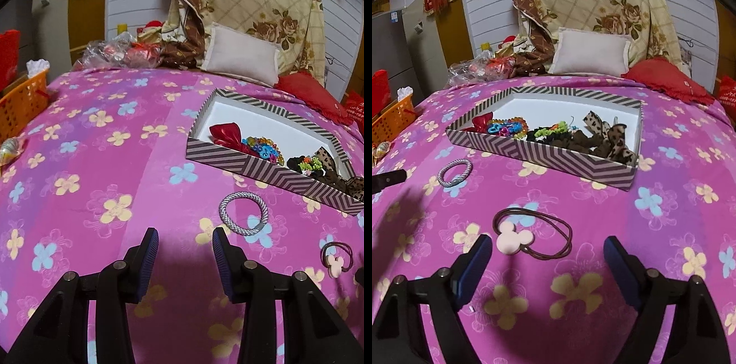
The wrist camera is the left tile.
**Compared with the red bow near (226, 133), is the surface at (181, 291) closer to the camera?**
yes

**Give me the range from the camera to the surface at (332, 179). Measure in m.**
approximately 0.207 metres

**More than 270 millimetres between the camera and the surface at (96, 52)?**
yes

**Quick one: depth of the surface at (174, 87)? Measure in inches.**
approximately 16.9 inches

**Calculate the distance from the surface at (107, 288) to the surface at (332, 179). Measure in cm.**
approximately 32.6 centimetres

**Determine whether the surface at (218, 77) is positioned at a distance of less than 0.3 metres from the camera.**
no

